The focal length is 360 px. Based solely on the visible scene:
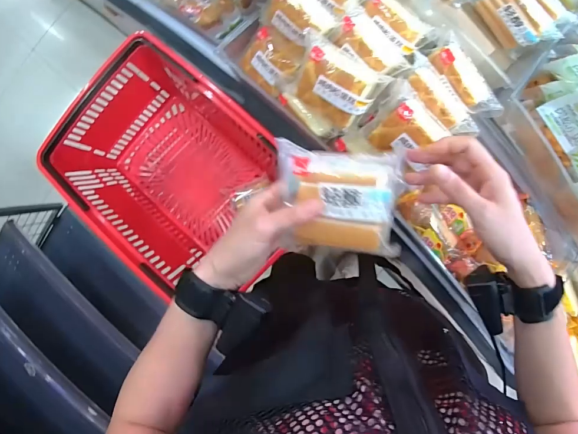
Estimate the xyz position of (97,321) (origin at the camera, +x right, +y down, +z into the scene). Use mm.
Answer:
(-514, 265, 843)

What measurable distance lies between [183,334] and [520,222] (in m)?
0.32

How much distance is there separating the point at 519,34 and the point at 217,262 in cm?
47.5

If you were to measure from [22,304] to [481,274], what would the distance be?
3.842ft

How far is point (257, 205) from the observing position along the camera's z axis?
33.4 cm

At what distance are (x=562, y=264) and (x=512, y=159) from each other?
205mm

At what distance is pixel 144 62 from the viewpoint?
64.1cm

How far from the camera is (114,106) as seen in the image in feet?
2.19

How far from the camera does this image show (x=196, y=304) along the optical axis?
1.057 feet

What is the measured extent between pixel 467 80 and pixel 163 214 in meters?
0.71

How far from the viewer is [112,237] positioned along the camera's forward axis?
59.6 centimetres

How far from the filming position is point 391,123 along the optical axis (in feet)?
1.30

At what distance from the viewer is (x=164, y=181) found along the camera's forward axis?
85.7 cm

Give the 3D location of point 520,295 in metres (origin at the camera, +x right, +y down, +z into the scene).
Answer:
(0.215, 0.064, 0.280)

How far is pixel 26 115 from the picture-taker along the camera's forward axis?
1.80 meters

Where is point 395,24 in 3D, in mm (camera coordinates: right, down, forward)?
(129, -239, 385)

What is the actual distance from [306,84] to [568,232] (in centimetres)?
47.2

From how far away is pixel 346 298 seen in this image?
352 mm
